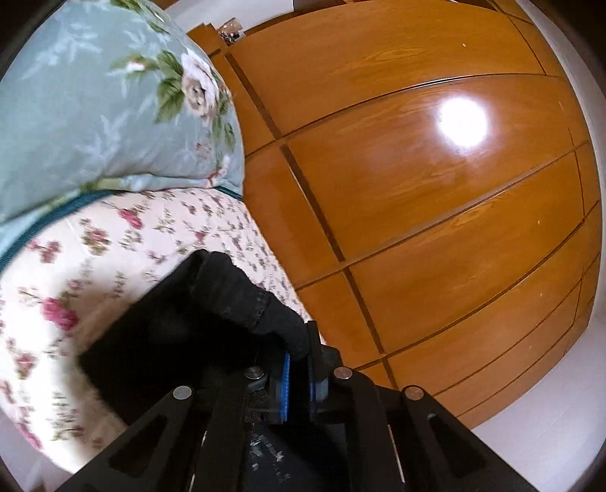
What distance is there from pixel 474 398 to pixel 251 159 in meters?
1.469

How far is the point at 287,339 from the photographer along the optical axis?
0.089m

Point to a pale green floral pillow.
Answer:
[95, 114]

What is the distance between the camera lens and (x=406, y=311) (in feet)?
2.190

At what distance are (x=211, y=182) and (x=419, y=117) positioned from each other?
1.857ft

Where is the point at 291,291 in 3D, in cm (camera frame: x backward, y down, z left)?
(-58.4, 7.7, 1.4)

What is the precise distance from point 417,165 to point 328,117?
27.0cm

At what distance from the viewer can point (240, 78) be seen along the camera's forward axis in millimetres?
487

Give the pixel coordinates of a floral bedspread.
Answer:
[95, 265]

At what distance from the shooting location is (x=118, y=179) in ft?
0.576

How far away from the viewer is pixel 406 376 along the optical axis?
0.753m

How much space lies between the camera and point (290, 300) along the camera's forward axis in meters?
0.541

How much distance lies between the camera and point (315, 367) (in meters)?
0.080

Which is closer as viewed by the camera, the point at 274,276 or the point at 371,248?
the point at 274,276

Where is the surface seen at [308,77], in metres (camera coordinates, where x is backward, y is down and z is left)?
(-0.478, -0.496, -0.029)

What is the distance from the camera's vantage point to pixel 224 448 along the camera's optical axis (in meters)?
0.042

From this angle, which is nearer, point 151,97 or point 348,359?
point 151,97

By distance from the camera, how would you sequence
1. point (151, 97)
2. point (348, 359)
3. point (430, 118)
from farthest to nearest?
point (348, 359), point (430, 118), point (151, 97)

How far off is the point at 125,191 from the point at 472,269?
34.41 inches
